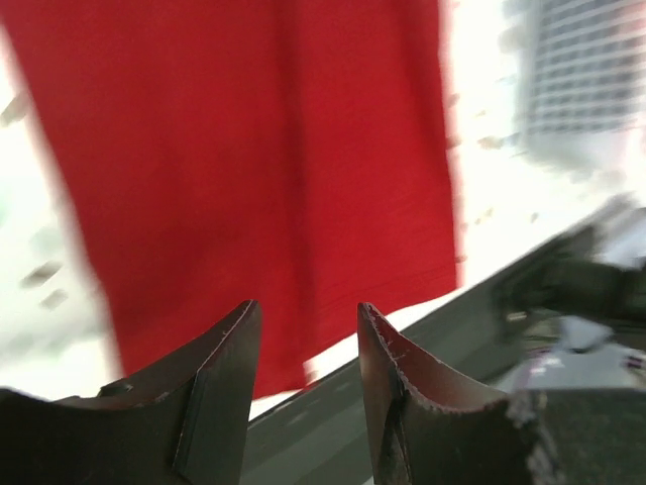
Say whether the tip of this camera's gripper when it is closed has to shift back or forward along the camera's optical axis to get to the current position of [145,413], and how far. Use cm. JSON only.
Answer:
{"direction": "back", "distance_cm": 9.6}

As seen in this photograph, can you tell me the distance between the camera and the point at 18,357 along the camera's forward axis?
0.166 metres

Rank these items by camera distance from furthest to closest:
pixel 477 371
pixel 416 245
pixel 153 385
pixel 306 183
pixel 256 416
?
pixel 477 371 → pixel 416 245 → pixel 256 416 → pixel 306 183 → pixel 153 385

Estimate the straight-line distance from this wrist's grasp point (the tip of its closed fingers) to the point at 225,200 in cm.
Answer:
8.1

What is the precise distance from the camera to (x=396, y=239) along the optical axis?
0.896ft

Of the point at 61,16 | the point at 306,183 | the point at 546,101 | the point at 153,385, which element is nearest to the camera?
the point at 153,385

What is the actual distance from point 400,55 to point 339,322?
6.85 inches

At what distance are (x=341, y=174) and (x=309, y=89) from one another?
51 mm

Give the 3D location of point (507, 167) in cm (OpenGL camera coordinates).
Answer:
(15.4, 6.8, -34.0)

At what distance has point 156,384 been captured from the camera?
0.075 m

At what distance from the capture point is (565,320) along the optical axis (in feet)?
1.528

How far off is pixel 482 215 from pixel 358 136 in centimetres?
15.4

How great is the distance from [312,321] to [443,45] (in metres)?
0.204

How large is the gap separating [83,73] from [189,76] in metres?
0.041

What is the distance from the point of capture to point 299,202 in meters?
0.222

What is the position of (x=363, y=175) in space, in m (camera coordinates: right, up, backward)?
(0.021, 0.044, -0.245)

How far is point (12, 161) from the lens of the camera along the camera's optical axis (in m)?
0.151

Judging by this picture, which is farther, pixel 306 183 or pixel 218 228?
pixel 306 183

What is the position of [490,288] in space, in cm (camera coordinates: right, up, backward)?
(14.8, -3.9, -36.2)

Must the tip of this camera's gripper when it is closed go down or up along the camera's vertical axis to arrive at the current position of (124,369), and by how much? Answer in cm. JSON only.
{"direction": "down", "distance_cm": 3.6}

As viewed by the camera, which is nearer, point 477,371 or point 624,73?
point 624,73

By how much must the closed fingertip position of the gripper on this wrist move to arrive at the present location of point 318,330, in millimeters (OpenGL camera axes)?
(1, -30, -102)

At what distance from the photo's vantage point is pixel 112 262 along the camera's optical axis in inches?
7.01

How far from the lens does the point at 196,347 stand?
0.323ft

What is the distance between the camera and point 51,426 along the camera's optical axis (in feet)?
0.129

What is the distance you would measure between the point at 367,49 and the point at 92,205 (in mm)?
169

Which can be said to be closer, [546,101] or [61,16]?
[61,16]
